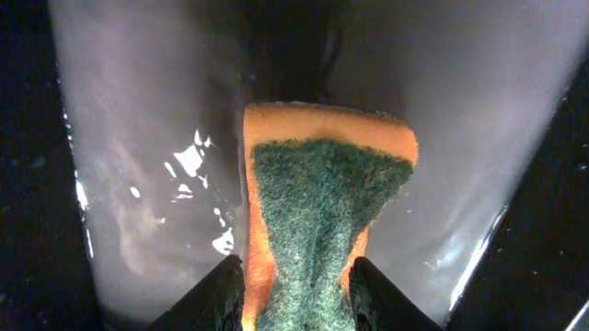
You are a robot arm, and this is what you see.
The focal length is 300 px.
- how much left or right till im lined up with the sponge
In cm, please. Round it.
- 1 cm right
